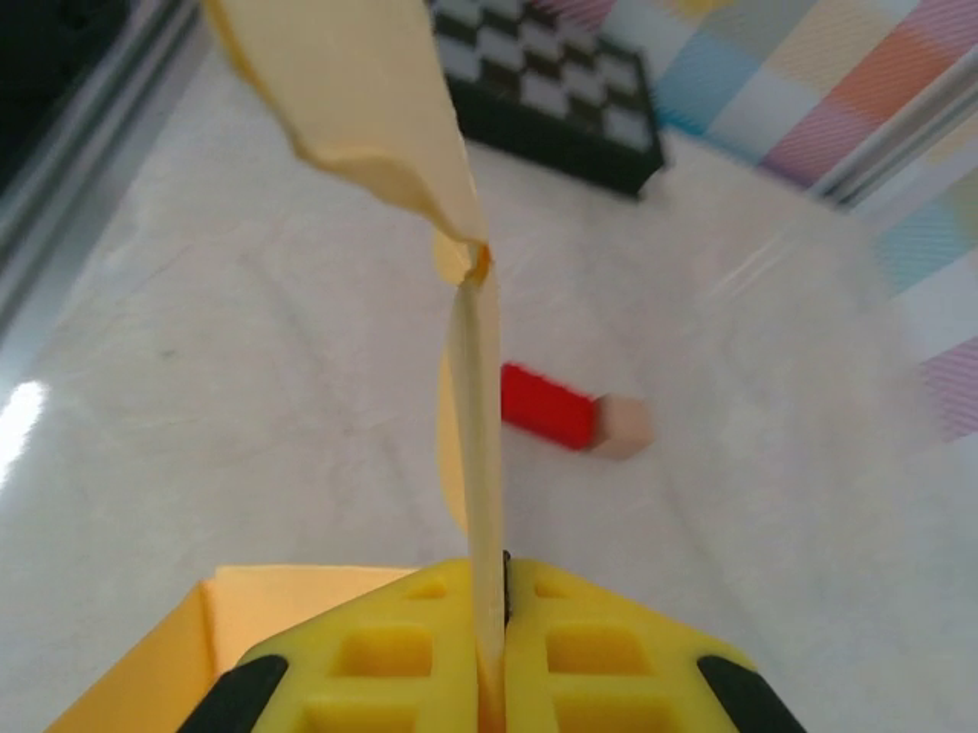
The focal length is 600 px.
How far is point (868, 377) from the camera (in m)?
0.55
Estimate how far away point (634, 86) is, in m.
0.56
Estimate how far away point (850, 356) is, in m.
0.56
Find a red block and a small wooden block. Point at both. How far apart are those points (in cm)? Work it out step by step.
Red block: at (541, 405), depth ≈ 35.9 cm
Small wooden block: at (622, 431), depth ≈ 36.0 cm
Difference across the image ≈ 5.1 cm
Depth difference = 36.0 − 35.9 = 0.1 cm
Total distance = √(difference across the image² + depth difference²) = √(5.1² + 0.1²) = 5.1 cm
